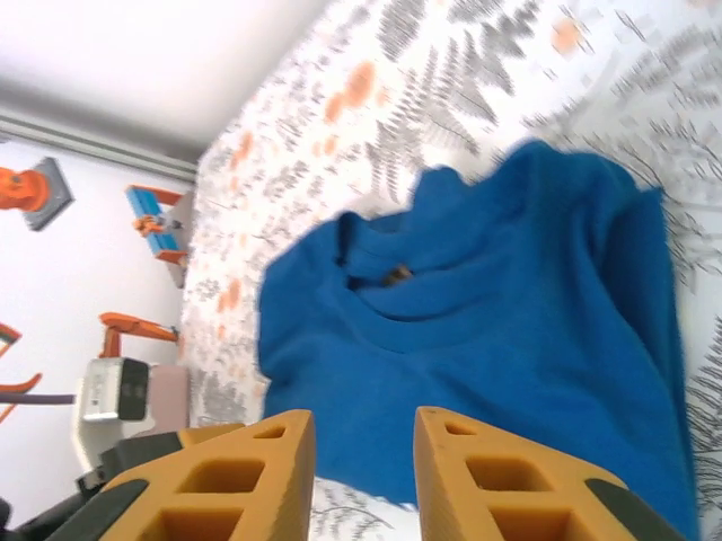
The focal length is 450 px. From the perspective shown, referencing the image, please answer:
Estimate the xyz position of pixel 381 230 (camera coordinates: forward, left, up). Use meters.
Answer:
(0.279, -0.012, 0.024)

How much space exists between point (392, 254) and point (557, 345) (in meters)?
0.114

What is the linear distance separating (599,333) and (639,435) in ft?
0.118

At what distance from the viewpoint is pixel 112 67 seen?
620mm

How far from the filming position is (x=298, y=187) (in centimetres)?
44.5

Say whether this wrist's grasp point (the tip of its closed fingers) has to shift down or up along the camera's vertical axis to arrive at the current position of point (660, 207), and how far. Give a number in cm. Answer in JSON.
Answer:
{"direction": "up", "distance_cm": 5.8}

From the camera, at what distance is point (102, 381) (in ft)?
0.966

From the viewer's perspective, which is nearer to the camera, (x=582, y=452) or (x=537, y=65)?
(x=582, y=452)

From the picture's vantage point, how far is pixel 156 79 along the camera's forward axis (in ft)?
2.095

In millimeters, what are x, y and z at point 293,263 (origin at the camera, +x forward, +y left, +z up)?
(327, 50, 5)

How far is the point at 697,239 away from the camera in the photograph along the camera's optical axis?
16.5cm

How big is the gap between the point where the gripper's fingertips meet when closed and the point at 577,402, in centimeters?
10.2

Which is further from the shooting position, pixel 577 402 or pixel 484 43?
pixel 484 43

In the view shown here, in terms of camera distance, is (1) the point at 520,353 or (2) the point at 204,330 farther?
(2) the point at 204,330

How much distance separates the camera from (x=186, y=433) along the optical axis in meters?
0.243

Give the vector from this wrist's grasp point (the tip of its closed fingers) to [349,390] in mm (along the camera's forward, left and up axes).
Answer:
(164, 8, -36)

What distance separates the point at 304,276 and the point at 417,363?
0.137 meters

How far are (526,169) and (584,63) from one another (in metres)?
0.080

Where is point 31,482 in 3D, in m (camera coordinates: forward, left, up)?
(0.629, 0.473, -0.305)

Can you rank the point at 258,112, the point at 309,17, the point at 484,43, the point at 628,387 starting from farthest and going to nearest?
the point at 258,112, the point at 309,17, the point at 484,43, the point at 628,387

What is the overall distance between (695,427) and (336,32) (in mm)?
425

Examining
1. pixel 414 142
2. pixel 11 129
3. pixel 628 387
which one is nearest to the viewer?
pixel 628 387

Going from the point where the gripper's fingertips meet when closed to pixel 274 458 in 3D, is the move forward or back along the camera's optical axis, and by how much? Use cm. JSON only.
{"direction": "back", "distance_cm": 2.3}

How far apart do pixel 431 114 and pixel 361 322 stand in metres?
0.149

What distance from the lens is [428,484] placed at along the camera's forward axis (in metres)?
0.079

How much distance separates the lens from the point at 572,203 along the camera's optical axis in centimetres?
17.1

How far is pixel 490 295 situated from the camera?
0.622 feet
